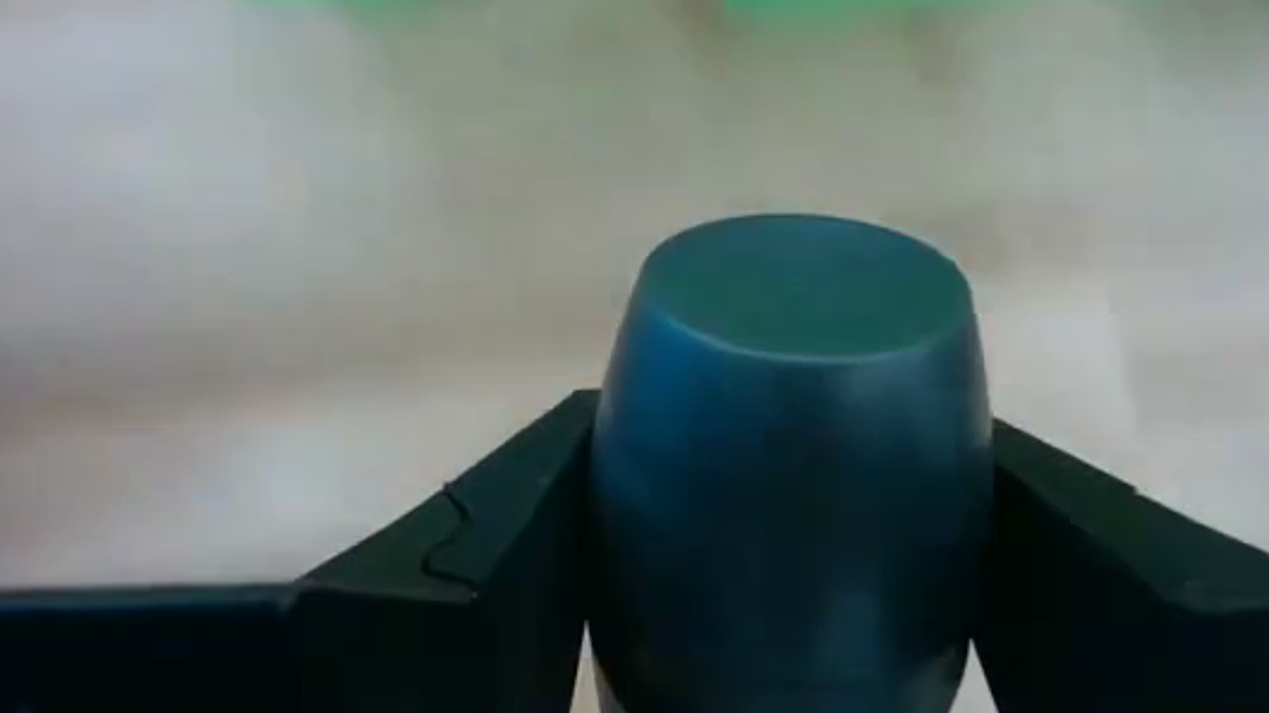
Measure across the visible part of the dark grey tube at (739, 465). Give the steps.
Physical size ≈ 4.2 cm
Opposite edges: (592, 465), (990, 465)
Apparent size = 990 − 592 = 398 px
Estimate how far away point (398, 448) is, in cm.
25.6
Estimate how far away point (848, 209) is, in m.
0.26
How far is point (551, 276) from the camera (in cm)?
25.6
